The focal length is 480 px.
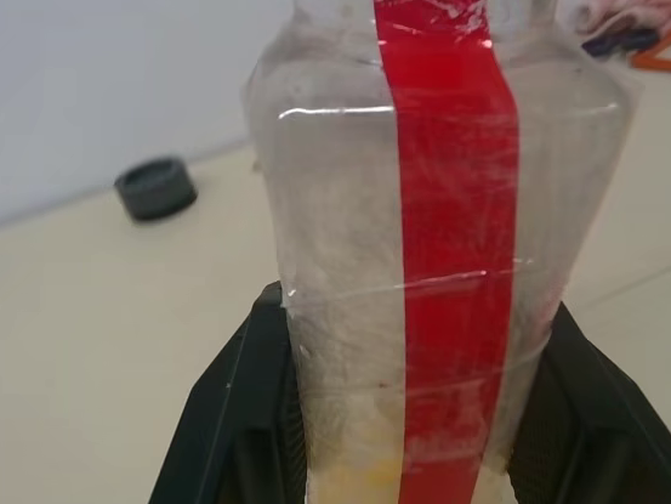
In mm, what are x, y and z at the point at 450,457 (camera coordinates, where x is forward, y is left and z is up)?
(66, -16, -29)

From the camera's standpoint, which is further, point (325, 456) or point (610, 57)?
point (610, 57)

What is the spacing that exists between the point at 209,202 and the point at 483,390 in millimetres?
391

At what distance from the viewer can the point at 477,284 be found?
5.9cm

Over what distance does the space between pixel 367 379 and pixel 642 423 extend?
3.6 centimetres

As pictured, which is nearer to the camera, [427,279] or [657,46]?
[427,279]

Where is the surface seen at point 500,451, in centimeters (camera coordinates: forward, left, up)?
(6.7, -2.3, -2.8)

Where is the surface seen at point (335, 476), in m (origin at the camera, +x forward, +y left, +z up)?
(0.071, 0.000, -0.034)

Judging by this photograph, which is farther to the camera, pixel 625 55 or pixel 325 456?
pixel 625 55

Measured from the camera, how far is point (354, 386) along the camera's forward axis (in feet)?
0.211

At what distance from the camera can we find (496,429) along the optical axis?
0.065 metres

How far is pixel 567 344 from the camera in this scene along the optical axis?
0.064 m

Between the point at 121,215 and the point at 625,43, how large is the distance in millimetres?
542

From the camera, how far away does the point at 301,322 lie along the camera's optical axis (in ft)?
0.216

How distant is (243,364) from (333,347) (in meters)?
0.012

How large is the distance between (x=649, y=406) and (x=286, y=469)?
0.159ft

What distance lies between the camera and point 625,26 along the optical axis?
20.50 inches

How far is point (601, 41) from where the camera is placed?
51.5 cm

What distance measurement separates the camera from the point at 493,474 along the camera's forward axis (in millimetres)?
68

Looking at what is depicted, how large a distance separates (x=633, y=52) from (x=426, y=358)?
56.6cm

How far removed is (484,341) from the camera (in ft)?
0.198
